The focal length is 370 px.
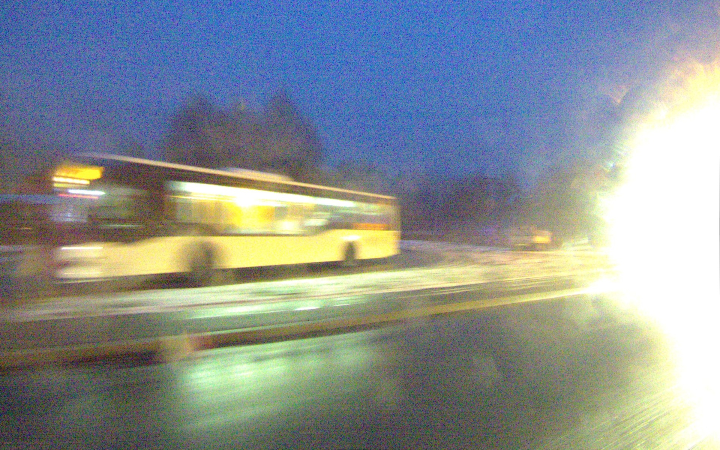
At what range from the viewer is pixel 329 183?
1376 cm

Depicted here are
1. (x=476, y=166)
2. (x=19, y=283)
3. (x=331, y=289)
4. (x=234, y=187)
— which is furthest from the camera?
(x=476, y=166)

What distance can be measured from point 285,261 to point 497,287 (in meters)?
6.79

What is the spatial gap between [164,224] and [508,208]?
166ft

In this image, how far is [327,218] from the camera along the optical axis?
13.7 meters

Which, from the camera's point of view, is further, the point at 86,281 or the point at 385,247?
the point at 385,247

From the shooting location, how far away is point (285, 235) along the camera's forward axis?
12.1 meters

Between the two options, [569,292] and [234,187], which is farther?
[234,187]

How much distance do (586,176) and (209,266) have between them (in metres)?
33.1

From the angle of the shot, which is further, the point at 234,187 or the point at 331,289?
the point at 234,187

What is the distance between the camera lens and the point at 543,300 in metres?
7.44

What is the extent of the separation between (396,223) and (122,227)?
10.8 metres

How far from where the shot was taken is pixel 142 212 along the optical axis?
8784 mm

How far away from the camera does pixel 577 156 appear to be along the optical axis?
32.9 metres

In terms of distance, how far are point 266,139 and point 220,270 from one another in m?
11.0

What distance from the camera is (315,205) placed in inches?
521

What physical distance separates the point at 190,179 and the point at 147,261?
2.24 meters

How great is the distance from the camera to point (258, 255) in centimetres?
1131

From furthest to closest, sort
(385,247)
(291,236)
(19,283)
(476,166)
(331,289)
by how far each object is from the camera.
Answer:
(476,166), (385,247), (291,236), (19,283), (331,289)

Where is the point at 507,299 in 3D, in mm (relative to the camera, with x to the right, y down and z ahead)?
(3004, 1437, 7670)

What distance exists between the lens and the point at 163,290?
7287 millimetres

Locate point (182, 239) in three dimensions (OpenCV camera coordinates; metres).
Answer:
(-4.62, 0.28, 9.49)

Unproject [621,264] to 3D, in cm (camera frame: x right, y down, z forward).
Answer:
(942, 130, 1343)
